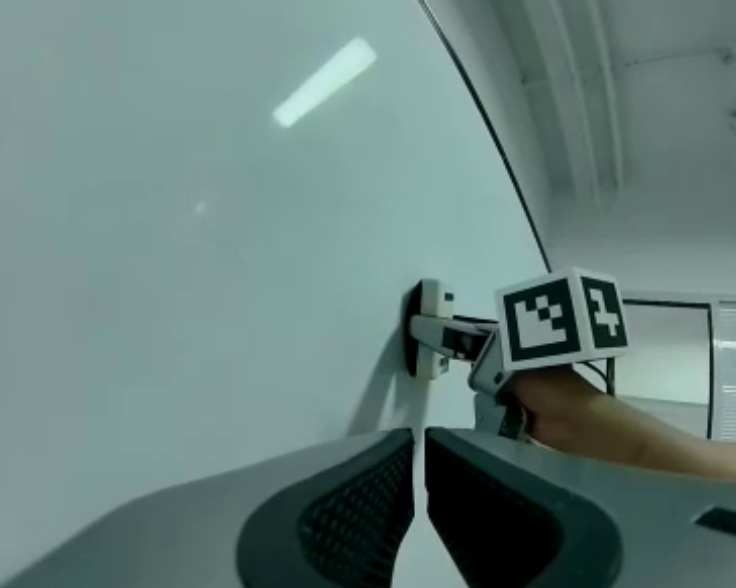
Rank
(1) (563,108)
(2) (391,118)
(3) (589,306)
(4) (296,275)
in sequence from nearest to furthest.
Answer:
(3) (589,306) < (4) (296,275) < (2) (391,118) < (1) (563,108)

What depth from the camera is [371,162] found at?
11.52 inches

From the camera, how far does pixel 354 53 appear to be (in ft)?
0.872

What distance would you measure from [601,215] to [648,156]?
2.090 ft

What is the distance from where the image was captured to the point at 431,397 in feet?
1.251

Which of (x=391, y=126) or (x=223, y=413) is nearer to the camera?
(x=223, y=413)

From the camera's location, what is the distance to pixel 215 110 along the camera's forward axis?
0.190m

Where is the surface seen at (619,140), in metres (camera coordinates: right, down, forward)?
(1.802, -1.138, 1.620)

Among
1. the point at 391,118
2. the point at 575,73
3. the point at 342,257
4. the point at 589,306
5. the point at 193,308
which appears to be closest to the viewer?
the point at 589,306

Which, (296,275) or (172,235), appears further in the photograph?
(296,275)

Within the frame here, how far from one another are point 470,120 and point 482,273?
0.252 meters

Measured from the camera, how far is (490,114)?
4.570ft

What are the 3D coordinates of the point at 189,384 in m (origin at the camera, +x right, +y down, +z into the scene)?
(-0.121, 0.061, 0.191)

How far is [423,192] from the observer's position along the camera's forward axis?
355 millimetres

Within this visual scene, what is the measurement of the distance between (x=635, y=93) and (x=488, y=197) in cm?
221.2

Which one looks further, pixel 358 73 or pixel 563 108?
pixel 563 108

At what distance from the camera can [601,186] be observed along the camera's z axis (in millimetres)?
2080

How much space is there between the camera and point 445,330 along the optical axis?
273 millimetres

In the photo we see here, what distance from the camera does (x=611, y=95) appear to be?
1.379 metres

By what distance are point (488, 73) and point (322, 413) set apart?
1819mm

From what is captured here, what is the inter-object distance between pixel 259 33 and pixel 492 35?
1.902 m

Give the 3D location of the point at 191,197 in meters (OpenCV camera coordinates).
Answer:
(-0.118, -0.063, 0.187)

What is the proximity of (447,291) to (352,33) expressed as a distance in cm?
30.0
